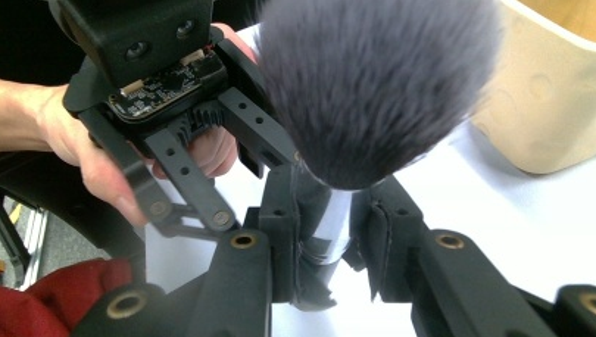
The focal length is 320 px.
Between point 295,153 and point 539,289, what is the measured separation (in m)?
0.174

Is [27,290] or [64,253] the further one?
[64,253]

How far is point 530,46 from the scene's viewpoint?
175 mm

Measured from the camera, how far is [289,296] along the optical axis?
79mm

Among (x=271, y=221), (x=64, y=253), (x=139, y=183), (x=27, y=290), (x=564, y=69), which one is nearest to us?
(x=271, y=221)

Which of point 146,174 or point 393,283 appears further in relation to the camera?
point 146,174

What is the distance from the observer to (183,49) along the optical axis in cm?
13.6

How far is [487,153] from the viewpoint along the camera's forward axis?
0.249 meters

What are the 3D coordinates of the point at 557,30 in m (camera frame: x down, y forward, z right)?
(-0.069, 0.160, 0.130)

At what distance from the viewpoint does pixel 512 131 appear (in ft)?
0.705

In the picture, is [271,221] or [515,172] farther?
[515,172]

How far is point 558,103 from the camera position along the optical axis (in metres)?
0.174

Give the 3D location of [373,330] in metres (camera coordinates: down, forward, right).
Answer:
(0.101, 0.198, 0.047)

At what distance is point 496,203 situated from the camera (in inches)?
8.86

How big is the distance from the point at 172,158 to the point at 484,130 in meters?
0.232

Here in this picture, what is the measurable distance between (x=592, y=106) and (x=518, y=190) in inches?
2.96

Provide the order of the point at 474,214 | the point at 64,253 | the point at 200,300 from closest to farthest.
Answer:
the point at 200,300
the point at 474,214
the point at 64,253

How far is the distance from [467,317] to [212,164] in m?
0.148

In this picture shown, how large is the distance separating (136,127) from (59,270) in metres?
0.349

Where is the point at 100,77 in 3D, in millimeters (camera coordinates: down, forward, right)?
(-38, 133, -82)

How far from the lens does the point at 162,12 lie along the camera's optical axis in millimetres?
114

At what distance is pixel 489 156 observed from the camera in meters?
0.248

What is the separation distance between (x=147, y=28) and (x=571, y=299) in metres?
0.136
